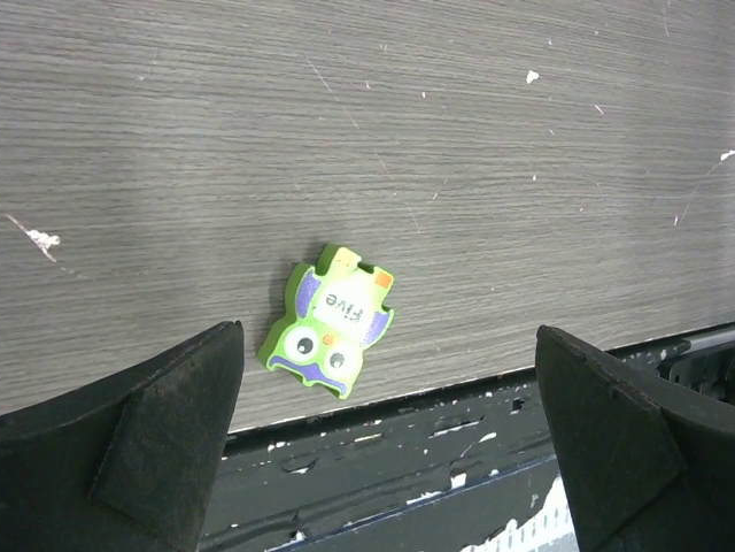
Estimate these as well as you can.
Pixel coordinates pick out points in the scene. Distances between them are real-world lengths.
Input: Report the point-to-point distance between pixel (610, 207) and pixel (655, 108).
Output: roughly 8.7cm
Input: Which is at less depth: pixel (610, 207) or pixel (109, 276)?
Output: pixel (109, 276)
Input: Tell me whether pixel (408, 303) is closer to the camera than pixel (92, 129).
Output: no
